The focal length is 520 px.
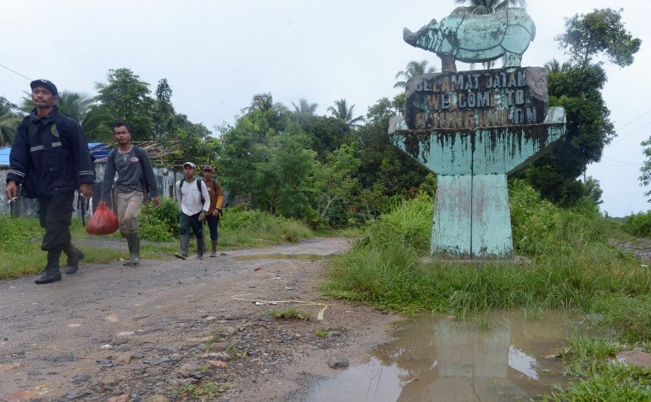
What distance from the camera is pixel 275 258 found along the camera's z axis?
9242 mm

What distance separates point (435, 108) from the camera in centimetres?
624

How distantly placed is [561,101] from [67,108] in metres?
20.8

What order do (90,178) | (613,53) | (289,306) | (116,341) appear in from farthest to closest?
(613,53)
(90,178)
(289,306)
(116,341)

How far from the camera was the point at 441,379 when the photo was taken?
109 inches

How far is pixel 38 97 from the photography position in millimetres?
5156

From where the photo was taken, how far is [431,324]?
3.88 meters

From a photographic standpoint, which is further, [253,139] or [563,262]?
[253,139]

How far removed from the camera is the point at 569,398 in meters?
2.33

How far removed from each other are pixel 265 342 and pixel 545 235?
4805 millimetres

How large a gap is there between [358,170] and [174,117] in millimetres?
10373

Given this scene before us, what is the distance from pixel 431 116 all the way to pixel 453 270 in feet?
7.30

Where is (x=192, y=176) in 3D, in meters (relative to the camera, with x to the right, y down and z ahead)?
(-2.06, -0.37, 8.05)

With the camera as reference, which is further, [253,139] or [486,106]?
[253,139]

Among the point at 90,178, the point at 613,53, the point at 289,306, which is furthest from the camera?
the point at 613,53

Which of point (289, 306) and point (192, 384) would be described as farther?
point (289, 306)

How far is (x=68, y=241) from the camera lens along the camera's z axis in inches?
210

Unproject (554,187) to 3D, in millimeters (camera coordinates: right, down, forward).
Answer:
(9788, -561, 22188)

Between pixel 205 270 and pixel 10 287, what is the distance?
2.08 meters

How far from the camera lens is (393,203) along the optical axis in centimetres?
914

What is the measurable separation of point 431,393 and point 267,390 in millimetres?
816

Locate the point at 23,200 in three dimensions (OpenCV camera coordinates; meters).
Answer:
(-9.62, -0.01, 16.55)

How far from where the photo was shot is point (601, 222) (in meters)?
7.88
